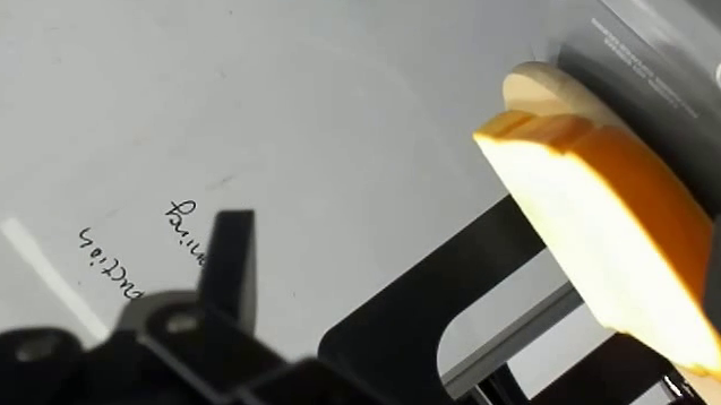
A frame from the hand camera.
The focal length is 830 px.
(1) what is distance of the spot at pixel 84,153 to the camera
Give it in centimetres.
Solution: 93.0 centimetres
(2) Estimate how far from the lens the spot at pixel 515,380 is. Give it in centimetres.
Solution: 144.4 centimetres
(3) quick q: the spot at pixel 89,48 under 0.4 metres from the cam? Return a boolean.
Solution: false
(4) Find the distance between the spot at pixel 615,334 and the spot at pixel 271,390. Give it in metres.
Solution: 0.360 metres
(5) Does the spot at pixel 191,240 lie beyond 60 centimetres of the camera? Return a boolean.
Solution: true
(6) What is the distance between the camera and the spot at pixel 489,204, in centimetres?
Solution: 119.2 centimetres
